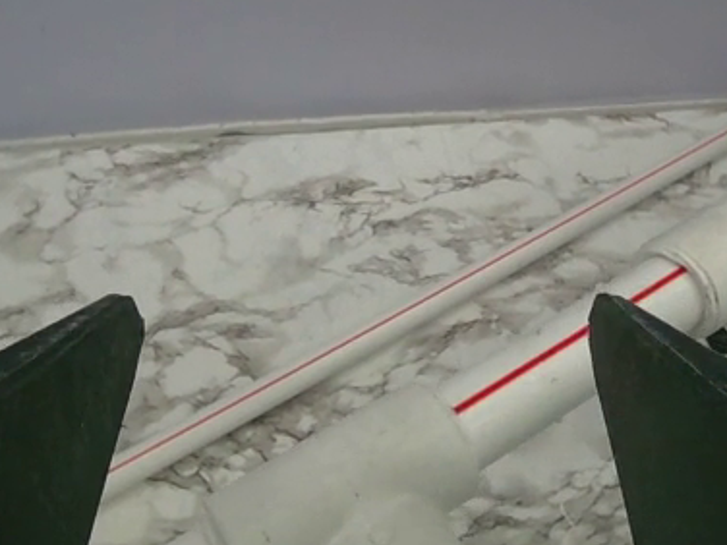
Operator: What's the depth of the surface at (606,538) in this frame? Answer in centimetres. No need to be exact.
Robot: 56
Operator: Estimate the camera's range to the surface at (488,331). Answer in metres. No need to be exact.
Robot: 0.65
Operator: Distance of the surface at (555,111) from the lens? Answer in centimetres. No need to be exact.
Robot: 80
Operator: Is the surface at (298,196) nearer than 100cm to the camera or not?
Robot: yes
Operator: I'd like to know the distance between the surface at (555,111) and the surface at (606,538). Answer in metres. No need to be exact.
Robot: 0.44
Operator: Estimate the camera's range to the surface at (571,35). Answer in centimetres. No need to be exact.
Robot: 72
